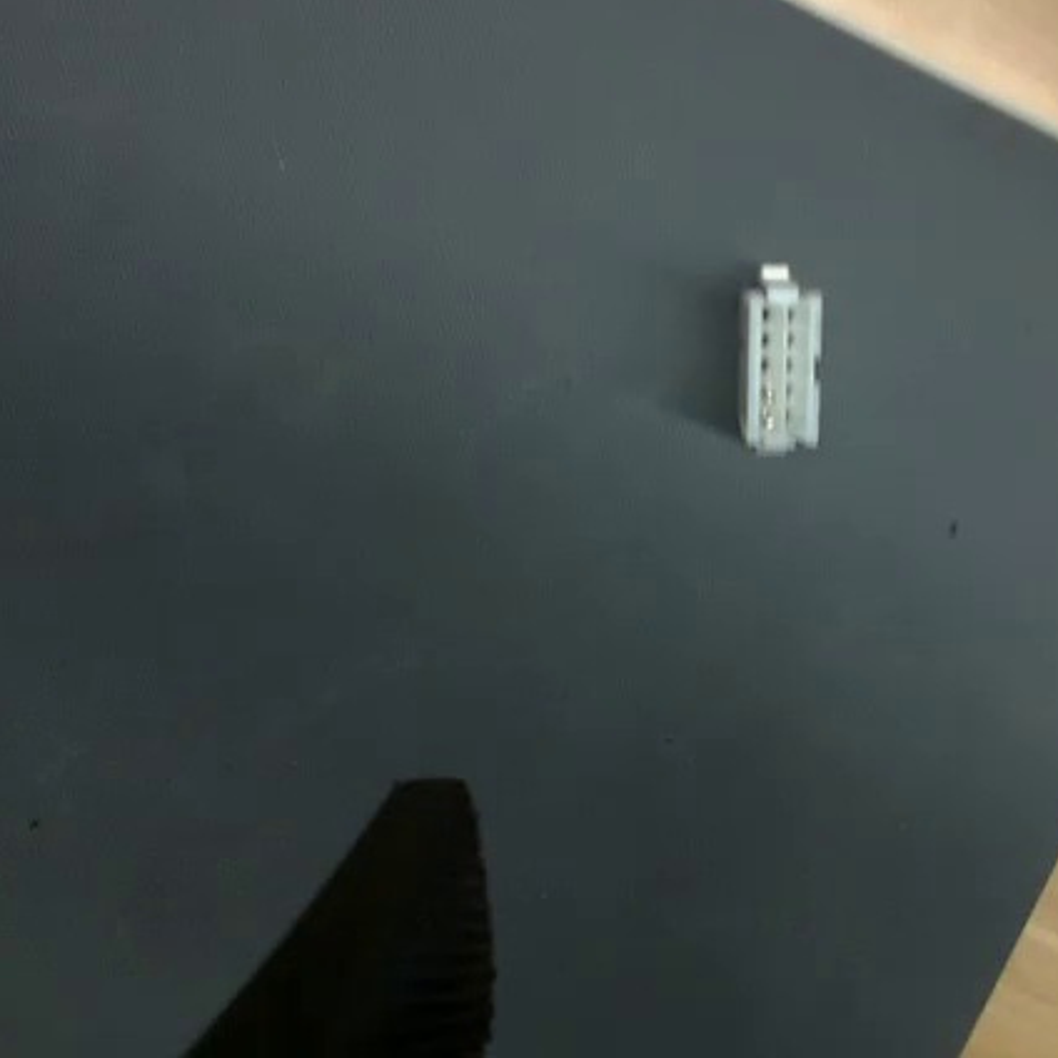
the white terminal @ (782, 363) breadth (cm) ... 1.3
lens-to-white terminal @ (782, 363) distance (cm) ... 24.9
